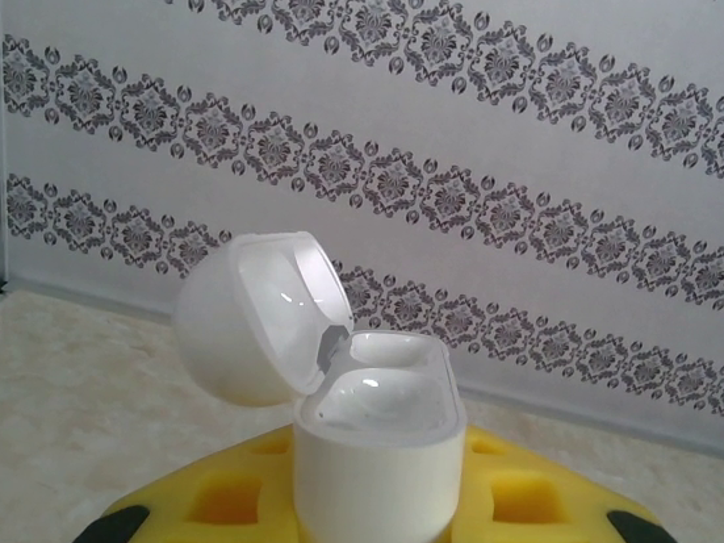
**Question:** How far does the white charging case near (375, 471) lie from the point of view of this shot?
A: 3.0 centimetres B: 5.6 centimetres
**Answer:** B: 5.6 centimetres

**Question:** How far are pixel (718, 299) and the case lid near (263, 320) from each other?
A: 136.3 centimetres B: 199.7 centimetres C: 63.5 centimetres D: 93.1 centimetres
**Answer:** C: 63.5 centimetres

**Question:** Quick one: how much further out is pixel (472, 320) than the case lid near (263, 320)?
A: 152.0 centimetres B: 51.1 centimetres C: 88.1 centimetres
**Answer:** B: 51.1 centimetres

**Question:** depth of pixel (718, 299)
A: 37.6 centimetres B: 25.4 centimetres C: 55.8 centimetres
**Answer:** C: 55.8 centimetres

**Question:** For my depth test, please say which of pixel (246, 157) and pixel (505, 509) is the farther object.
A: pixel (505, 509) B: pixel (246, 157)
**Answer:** B: pixel (246, 157)

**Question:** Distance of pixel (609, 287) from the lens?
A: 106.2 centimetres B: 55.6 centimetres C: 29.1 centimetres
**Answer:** B: 55.6 centimetres

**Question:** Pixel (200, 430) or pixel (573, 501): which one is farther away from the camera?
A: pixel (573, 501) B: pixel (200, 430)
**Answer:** B: pixel (200, 430)

